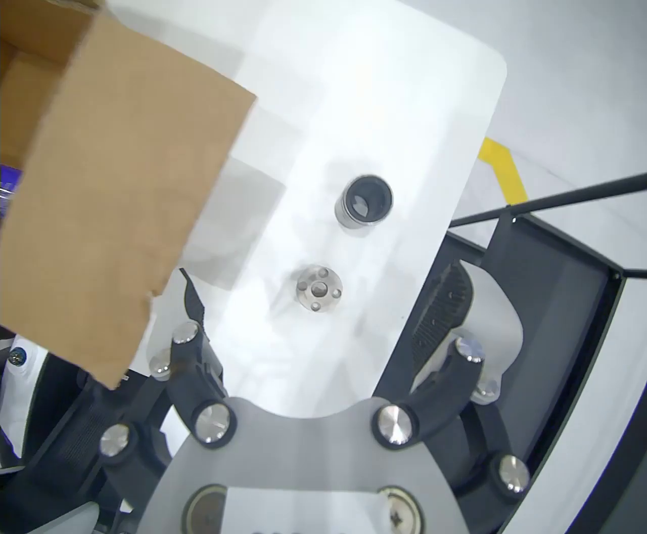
camera to the spot at pixel [93, 347] distance pls
(in centimeters) Just the number. 16.3
Need the closer of the spot at pixel [52, 245] and the spot at pixel [258, 308] to the camera. spot at pixel [52, 245]
How much further from the lens than the spot at pixel [162, 141] is the spot at pixel [372, 275]? (in centimeters) Just the number. 16.4
How far back from the lens is the spot at pixel [311, 234]? (in centimeters) Just the number. 31.0
Estimate the real-world distance between the spot at pixel [93, 347] and the spot at pixel [52, 245]. (in centimeters) Just the number. 7.5
What is the distance between the camera and the spot at pixel [299, 156]? (in centimeters) Just the number. 30.2
what is distance between the spot at pixel [372, 275] and the spot at pixel [311, 234]
(in centimeters) Just the number. 9.6
